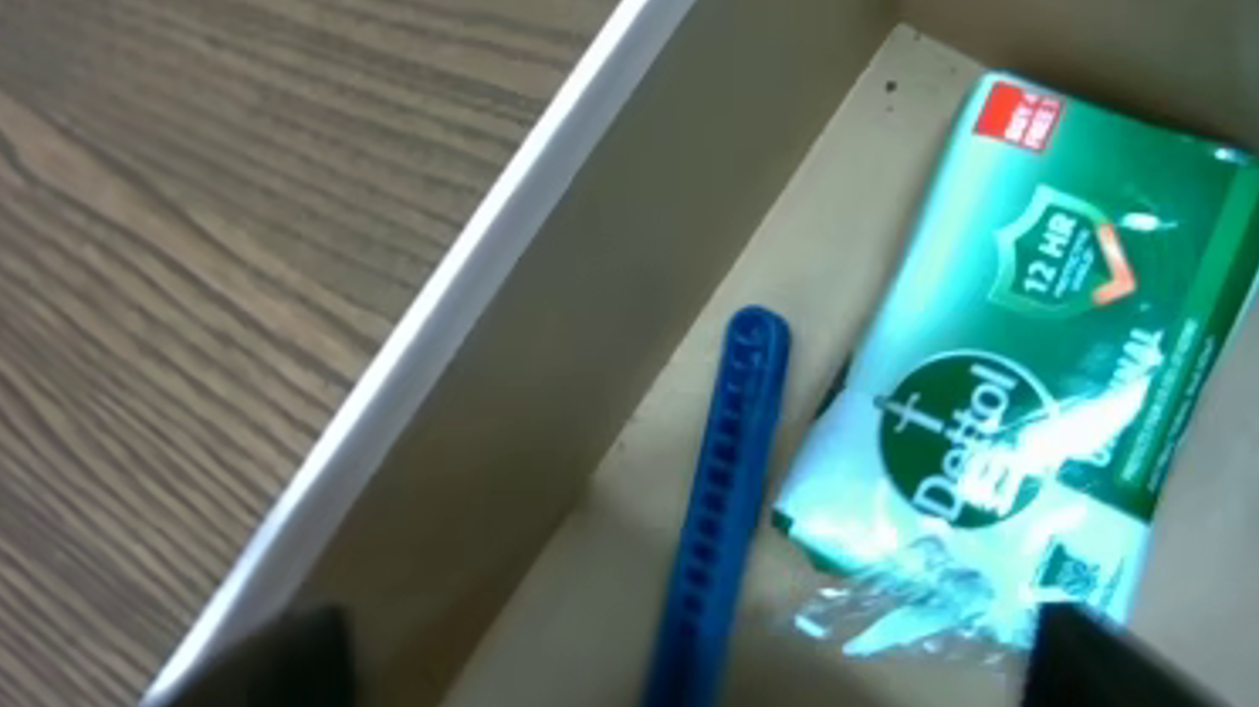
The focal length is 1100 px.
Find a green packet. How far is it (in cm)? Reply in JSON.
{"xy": [969, 488], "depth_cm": 17.1}
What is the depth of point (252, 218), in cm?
24.1
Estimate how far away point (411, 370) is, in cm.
12.0
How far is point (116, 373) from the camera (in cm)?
23.8
